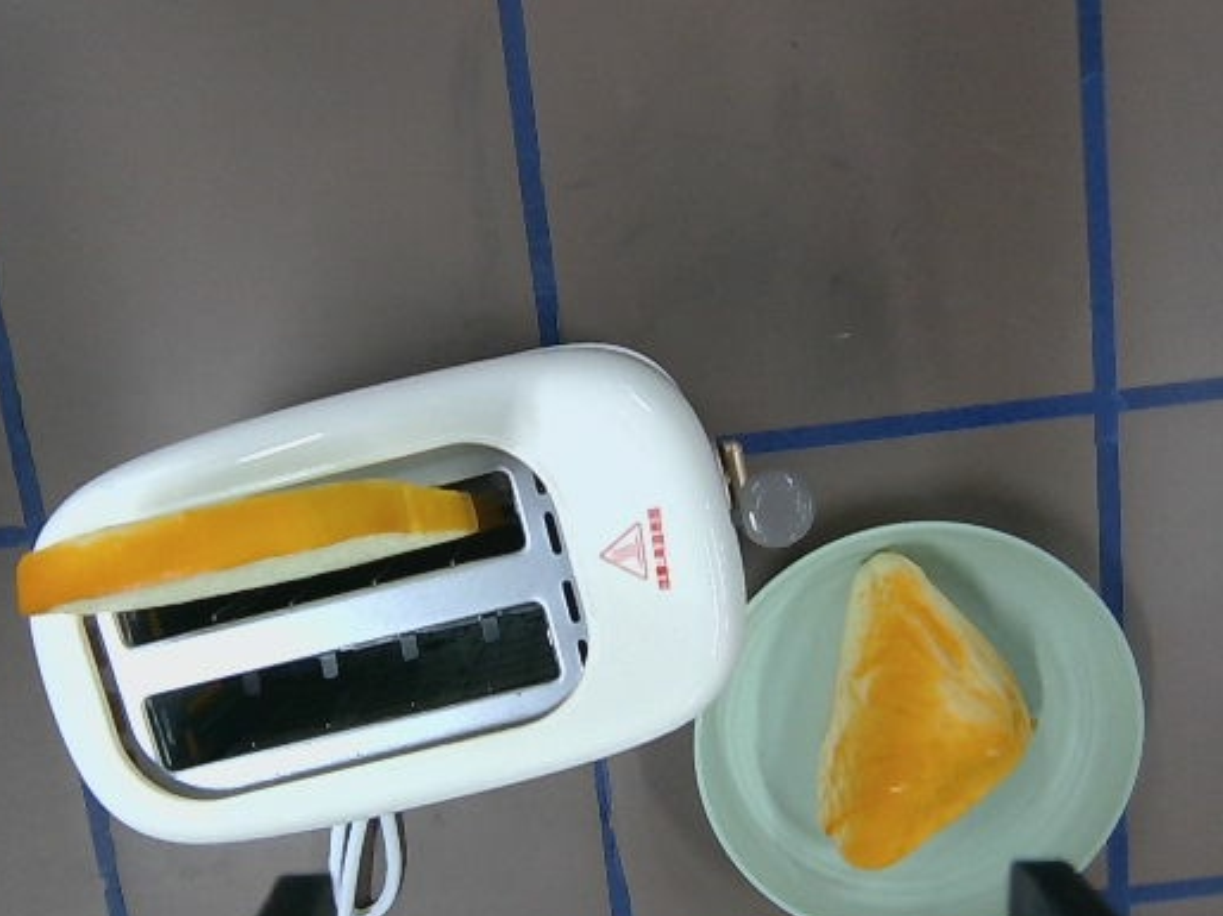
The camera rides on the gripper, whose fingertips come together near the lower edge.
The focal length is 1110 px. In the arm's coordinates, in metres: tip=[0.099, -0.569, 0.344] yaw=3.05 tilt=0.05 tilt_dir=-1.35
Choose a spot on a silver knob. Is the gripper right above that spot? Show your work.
Silver knob: pixel (774, 507)
Spot straight below the gripper: (633, 640)
Offset right in the image ~ 0.068 m
Offset up in the image ~ 0.026 m
Image right, in the arm's axes = (cos(yaw), sin(yaw)) = (cos(3.05), sin(3.05)) = (-0.996, 0.091)
Image up, in the arm's axes = (-sin(yaw), cos(yaw)) = (-0.091, -0.996)
Move = offset right * image right + offset up * image up = 0.068 * (-0.996, 0.091) + 0.026 * (-0.091, -0.996) = (-0.070, -0.020) m
Target = tip + move = (0.099, -0.569) + (-0.070, -0.020) = (0.029, -0.589) m
Distance to move = sqrt((-0.070)**2 + (-0.020)**2) = 0.073 m
Lined up (within 0.02 m)? 0.073 >= 0.02, so no
